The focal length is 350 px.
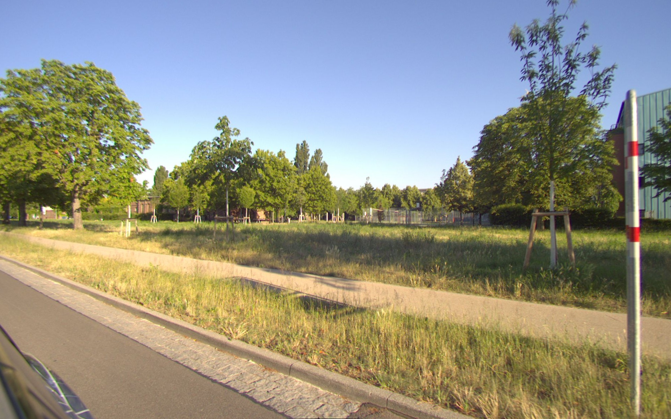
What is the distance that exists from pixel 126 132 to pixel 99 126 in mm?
3871

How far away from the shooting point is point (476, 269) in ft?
25.7

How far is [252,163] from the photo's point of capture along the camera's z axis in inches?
572

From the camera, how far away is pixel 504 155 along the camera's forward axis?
86.7 ft

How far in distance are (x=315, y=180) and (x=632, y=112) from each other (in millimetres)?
56583

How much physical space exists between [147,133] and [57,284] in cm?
2229

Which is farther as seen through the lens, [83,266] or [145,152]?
[145,152]

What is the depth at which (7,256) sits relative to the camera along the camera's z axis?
13769 millimetres

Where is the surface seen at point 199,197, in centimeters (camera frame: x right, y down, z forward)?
(-1903, -150, 5086)

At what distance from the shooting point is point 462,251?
37.5 ft

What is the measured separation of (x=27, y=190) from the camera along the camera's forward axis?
30.8m

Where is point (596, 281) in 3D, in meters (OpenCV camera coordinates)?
(4.40, 1.18, 5.77)

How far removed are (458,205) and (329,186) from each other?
71.2 feet

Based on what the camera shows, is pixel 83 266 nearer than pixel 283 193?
Yes

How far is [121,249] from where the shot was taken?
1602cm

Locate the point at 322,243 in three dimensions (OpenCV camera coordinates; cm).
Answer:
(-33, 143, 1463)

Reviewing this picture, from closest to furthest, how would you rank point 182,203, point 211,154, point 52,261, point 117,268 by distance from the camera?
point 117,268 < point 52,261 < point 211,154 < point 182,203

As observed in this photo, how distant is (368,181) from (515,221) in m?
15.5

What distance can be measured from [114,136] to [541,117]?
2813cm

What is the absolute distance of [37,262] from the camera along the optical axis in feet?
37.9

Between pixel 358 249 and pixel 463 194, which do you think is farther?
pixel 463 194

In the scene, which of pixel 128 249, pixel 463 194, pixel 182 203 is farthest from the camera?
pixel 182 203

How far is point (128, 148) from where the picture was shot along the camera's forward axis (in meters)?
27.6
